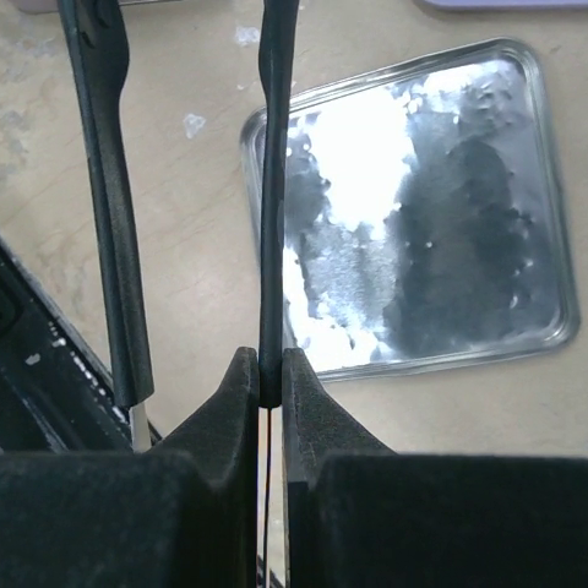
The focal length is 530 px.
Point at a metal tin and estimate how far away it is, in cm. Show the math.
Position in the image: (429, 282)
Edges: (396, 65), (439, 367)
Span in pixels = √((439 - 396)² + (367 - 65)²) = 305 px
Actual span ≈ 19.2 cm
Distance from the camera = focal length · actual span / span in pixels = 530 · 19.2 / 305 = 33.4 cm
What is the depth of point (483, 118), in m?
0.32
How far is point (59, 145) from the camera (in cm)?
40.9
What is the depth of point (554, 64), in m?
0.31
